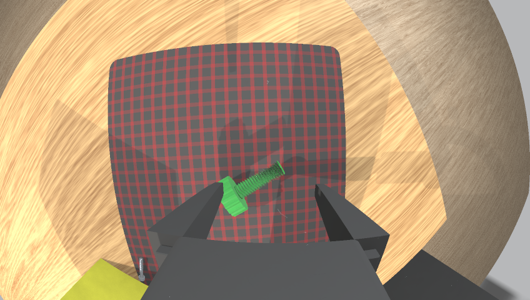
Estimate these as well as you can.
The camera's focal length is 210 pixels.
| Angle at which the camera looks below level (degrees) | 82 |
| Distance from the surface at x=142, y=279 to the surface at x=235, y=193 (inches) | 7.6 |
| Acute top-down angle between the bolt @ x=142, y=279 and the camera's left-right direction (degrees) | 76 |
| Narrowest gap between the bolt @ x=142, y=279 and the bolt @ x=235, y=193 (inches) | 5.8 |
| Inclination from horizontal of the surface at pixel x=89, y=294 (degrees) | 90 |
